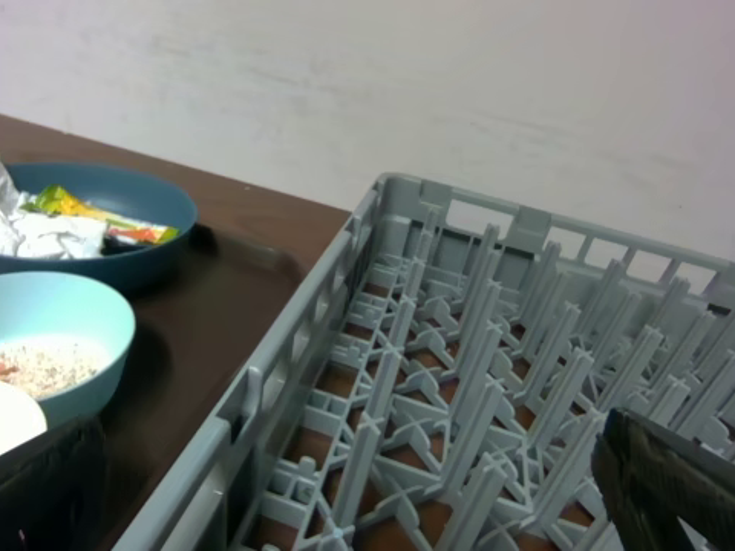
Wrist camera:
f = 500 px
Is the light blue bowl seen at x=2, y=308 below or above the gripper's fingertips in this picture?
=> Above.
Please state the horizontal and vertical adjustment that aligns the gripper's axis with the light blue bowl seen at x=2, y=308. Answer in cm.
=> 21.5 centimetres to the left, 7.7 centimetres down.
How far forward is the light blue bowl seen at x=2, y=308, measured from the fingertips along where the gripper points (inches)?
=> About 7.8 inches.
